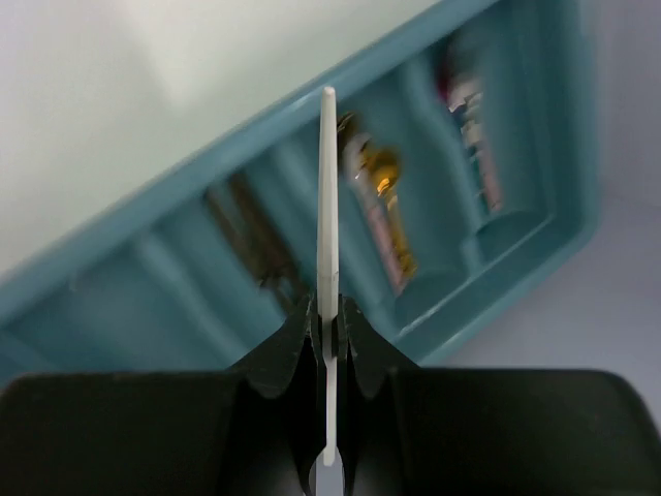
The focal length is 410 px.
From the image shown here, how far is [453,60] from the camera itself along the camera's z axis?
353 millimetres

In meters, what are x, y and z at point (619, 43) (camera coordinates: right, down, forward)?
(0.327, -0.226, 0.450)

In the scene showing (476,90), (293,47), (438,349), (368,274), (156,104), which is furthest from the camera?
(438,349)

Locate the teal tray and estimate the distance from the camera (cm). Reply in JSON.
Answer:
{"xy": [124, 279], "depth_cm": 32.5}

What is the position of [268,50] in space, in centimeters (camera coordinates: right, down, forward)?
(-4.5, -14.9, 30.7)

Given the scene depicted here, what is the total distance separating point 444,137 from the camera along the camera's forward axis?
0.330m

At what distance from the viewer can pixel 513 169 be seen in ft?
1.447

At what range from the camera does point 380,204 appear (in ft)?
1.284

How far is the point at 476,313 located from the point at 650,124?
31.1 centimetres

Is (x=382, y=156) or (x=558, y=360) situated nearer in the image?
(x=382, y=156)

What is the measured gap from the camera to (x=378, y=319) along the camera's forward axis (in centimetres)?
39.9

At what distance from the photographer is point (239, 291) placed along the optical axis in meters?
0.375

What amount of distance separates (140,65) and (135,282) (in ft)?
0.542

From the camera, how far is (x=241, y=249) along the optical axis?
0.360 metres

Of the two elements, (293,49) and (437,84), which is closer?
(293,49)

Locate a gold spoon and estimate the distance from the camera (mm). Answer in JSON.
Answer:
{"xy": [384, 174], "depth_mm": 371}

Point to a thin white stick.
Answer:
(328, 196)

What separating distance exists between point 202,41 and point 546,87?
0.967 feet

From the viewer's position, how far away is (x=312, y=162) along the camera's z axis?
30.1 centimetres

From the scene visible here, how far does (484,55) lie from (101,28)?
0.306 meters
